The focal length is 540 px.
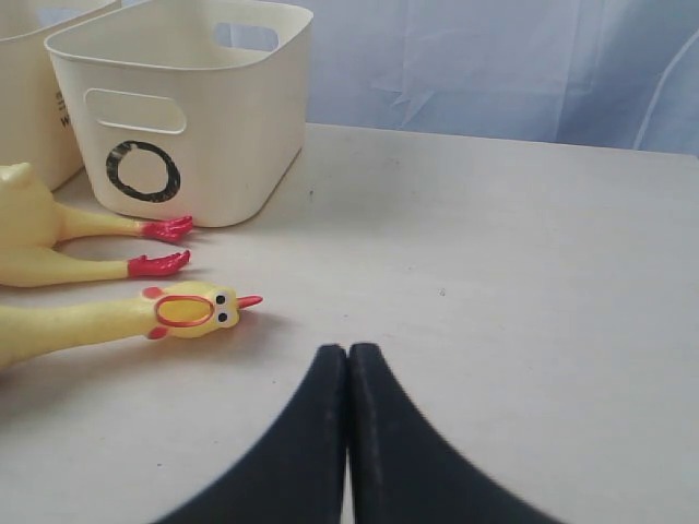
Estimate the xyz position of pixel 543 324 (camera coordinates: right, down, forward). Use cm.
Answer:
(14.2, 6.3, 39.1)

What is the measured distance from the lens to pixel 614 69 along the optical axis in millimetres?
699

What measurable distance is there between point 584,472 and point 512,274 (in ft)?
0.571

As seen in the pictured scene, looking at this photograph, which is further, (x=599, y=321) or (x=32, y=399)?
(x=599, y=321)

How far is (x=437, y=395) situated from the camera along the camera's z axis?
334 mm

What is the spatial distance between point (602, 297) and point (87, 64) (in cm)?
42.2

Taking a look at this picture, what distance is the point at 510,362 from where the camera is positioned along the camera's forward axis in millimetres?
359

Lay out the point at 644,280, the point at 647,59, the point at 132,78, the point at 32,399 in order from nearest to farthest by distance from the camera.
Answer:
1. the point at 32,399
2. the point at 132,78
3. the point at 644,280
4. the point at 647,59

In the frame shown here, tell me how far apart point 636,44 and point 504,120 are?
0.179 metres

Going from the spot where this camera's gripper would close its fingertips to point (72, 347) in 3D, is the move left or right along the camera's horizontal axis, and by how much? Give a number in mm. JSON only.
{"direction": "left", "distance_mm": 166}

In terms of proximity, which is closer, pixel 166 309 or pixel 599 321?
pixel 166 309

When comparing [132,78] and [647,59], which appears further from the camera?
[647,59]

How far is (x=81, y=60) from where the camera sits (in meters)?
0.390

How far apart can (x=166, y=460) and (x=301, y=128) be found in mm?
388

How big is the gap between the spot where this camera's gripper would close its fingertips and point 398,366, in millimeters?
240

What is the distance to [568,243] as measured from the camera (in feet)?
1.577

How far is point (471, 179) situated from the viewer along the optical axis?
57.5 centimetres

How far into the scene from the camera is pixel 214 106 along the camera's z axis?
0.402 meters

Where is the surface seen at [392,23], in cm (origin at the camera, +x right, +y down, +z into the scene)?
(6.0, -28.4, 71.4)

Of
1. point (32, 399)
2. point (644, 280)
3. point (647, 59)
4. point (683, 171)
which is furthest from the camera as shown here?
point (647, 59)

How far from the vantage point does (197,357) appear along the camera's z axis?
351mm

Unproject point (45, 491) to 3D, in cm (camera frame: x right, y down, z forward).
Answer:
(-15.2, 12.8, 27.3)

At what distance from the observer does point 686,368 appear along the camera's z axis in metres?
0.360

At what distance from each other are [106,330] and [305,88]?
33.3cm

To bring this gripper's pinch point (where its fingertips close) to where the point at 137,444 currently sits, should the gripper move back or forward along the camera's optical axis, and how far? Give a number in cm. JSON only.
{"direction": "forward", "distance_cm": 17.7}

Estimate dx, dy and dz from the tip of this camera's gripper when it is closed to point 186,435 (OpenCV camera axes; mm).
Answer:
(-90, 79, 184)

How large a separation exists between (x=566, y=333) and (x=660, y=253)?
15.6 centimetres
